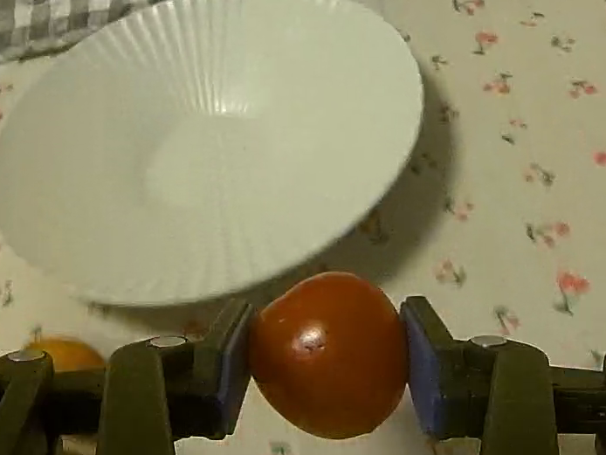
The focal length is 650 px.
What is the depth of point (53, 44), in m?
0.414
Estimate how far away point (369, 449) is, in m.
0.215
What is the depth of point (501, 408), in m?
0.077
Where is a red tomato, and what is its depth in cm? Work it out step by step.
Location: (328, 353)
Opposite edges: (268, 401), (399, 315)
Size in the image = sqrt((399 - 268)^2 + (401 - 315)^2) = 157 px
Real size: about 3.1 cm
Distance from the camera = focal length * real size / size in the image = 650 * 3.1 / 157 = 12.8 cm
